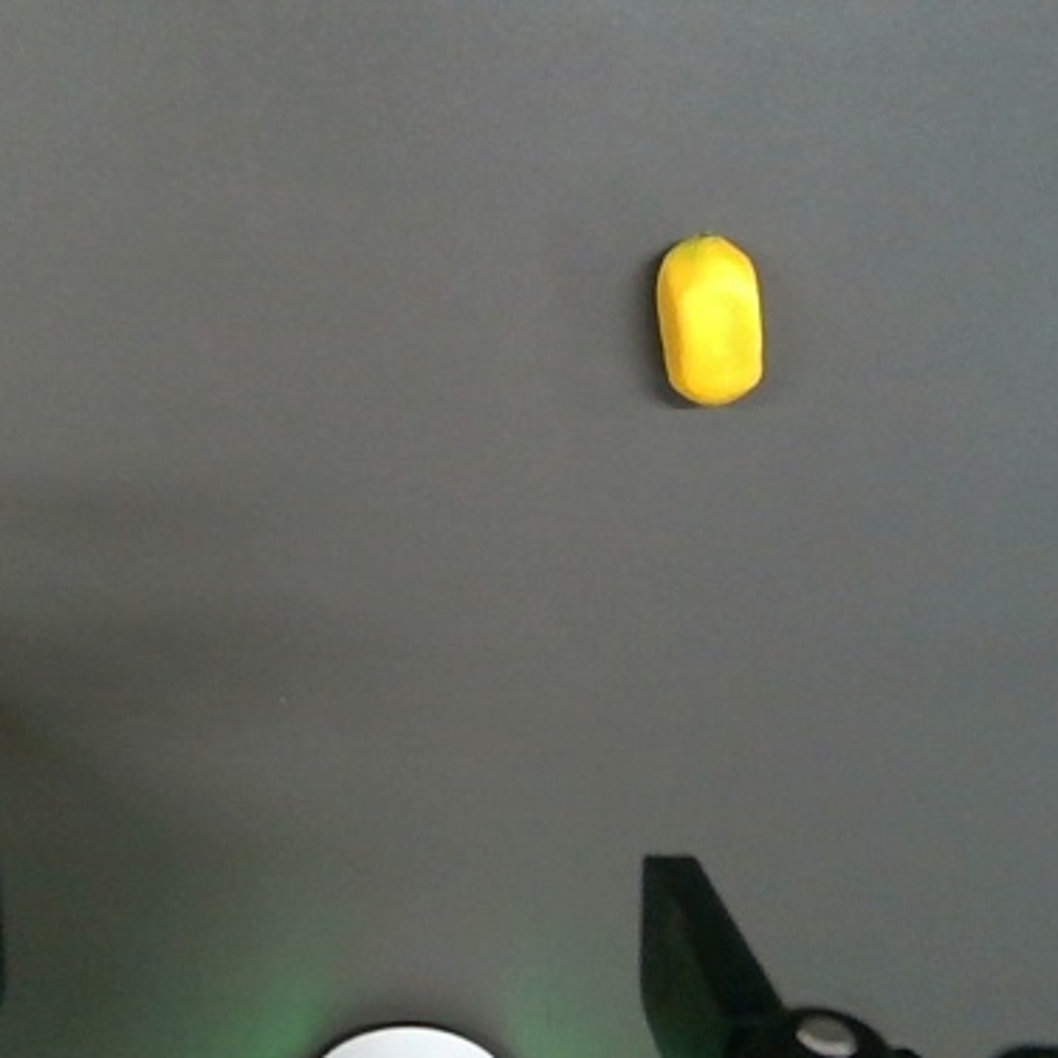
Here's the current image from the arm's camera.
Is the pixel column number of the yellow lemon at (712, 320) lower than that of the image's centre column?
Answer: No.
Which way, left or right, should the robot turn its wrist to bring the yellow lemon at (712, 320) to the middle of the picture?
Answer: Right.
